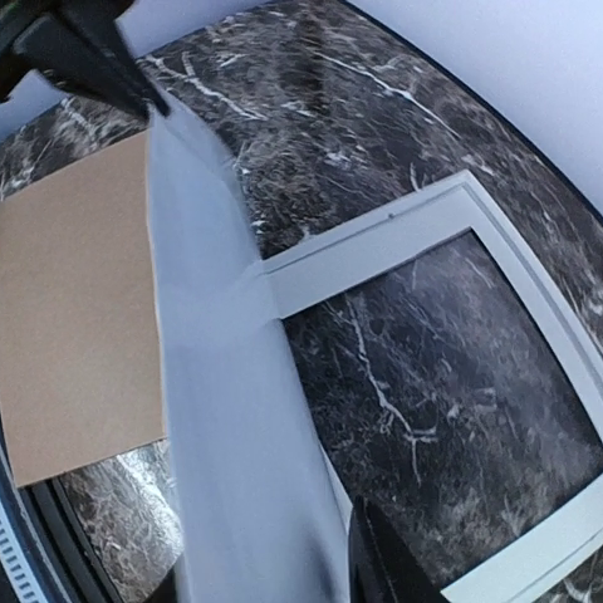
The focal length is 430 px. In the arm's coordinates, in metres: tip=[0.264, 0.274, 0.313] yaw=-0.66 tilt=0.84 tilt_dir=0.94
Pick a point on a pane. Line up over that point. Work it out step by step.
Pane: pixel (451, 420)
Where the gripper would land: (308, 485)
Error right in the image ≈ 0.140 m
Error up in the image ≈ 0.055 m
Image right, in the arm's axes = (cos(yaw), sin(yaw)) = (cos(-0.66), sin(-0.66)) = (0.790, -0.613)
Image up, in the arm's axes = (-sin(yaw), cos(yaw)) = (0.613, 0.790)
Move = error right × image right + error up × image up = 0.140 × (0.790, -0.613) + 0.055 × (0.613, 0.790) = (0.144, -0.042) m
Target = tip + move = (0.264, 0.274) + (0.144, -0.042) = (0.408, 0.232) m
Length of the move = √(0.144² + (-0.042)²) = 0.150 m
Lined up to begin with (within 0.02 m)? 0.150 ≥ 0.02, so no
